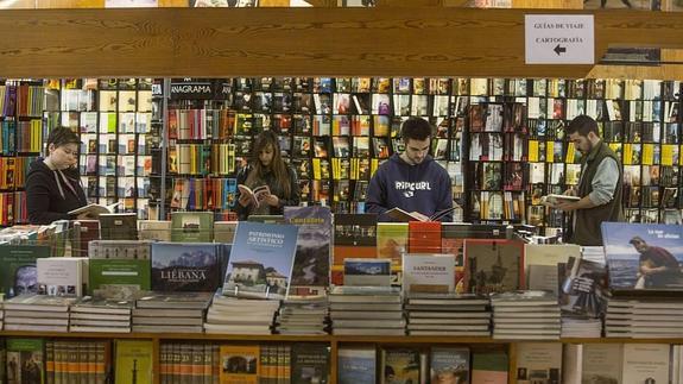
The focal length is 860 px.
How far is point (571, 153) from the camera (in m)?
10.219
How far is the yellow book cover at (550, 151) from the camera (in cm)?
1018.0
